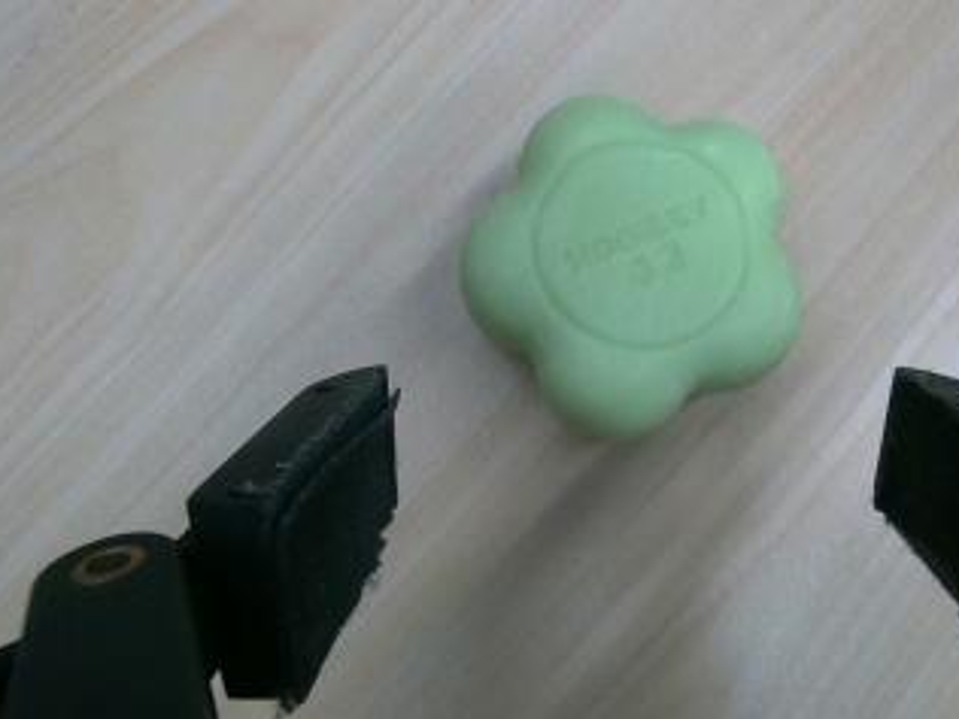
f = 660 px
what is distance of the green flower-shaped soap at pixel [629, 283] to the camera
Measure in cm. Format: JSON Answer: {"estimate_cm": 11.6}
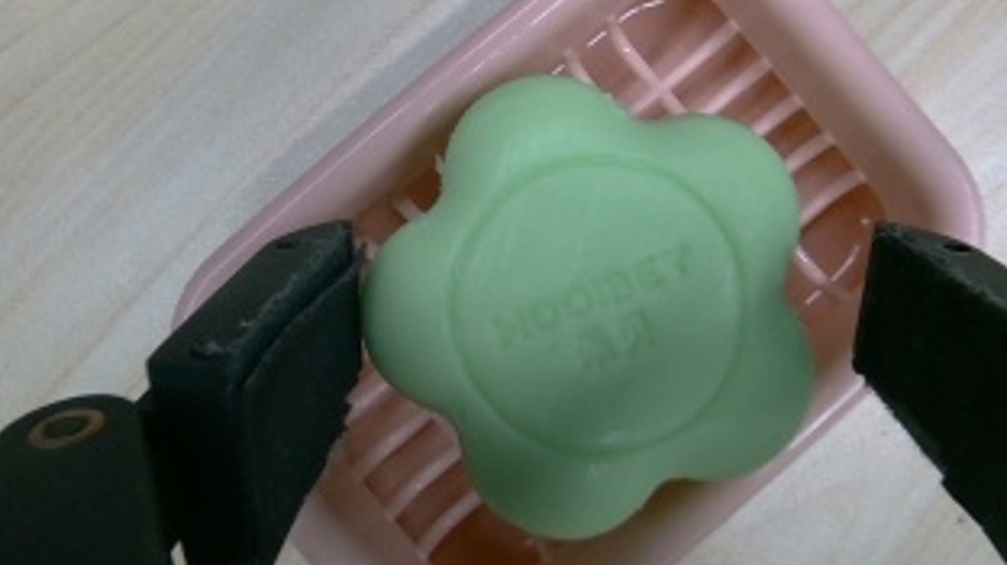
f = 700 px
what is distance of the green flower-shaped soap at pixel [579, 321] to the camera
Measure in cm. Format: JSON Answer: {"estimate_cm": 9.1}
